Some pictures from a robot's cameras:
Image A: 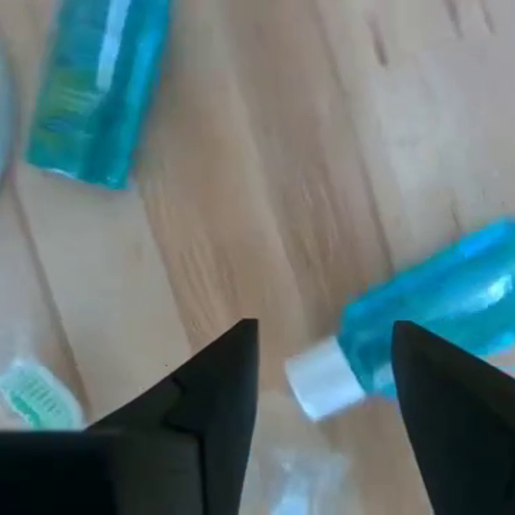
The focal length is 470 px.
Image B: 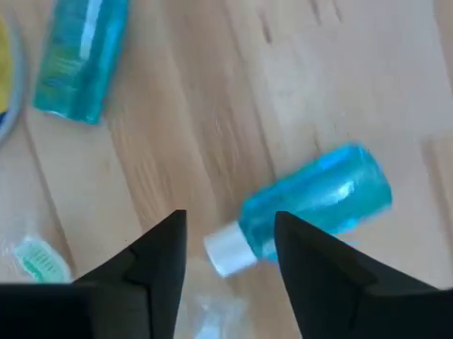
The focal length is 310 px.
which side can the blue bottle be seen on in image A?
Right
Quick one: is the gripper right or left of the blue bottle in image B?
Left
